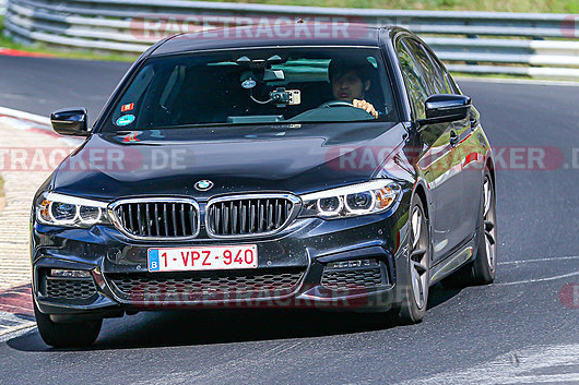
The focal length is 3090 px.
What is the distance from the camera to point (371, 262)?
15.5 metres

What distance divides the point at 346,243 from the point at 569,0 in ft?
152

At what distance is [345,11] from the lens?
52.1 metres

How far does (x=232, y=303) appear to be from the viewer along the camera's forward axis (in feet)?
50.4

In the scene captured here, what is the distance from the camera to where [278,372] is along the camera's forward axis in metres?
14.5

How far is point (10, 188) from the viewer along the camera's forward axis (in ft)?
95.6

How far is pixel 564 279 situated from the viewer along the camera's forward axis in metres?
19.4

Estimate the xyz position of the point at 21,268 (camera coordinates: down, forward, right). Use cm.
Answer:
(54, 2174, -189)

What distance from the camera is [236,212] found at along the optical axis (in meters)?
15.4

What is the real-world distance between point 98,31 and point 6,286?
38.5 m

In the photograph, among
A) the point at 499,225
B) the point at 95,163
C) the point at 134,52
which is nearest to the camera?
the point at 95,163

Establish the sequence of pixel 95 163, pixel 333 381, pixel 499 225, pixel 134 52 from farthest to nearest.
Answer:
pixel 134 52 → pixel 499 225 → pixel 95 163 → pixel 333 381

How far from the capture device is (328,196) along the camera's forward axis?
15345mm

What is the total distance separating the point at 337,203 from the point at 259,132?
6.02 ft

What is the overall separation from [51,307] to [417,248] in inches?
76.5

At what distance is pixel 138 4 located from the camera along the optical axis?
57.2 meters

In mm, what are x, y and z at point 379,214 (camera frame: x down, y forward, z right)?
(109, 15441, 450)

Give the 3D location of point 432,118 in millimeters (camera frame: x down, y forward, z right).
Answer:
(-417, 17364, 801)

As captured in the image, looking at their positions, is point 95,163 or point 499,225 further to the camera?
point 499,225

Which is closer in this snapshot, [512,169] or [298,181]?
[298,181]

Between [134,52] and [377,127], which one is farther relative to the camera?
[134,52]

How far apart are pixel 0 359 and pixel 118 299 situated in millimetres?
951

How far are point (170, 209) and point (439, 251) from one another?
238 cm
